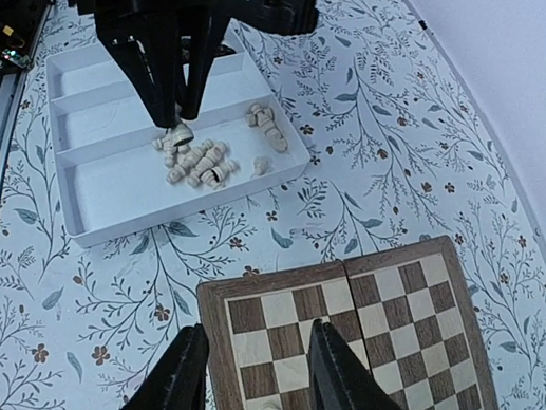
how far ahead along the gripper direction is the white tray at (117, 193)
[A] 0.255 meters
[B] 0.170 meters
A

Which side of the fingers is the white tray on, and how far over?
[A] left 0.145 meters
[B] right 0.145 meters
A

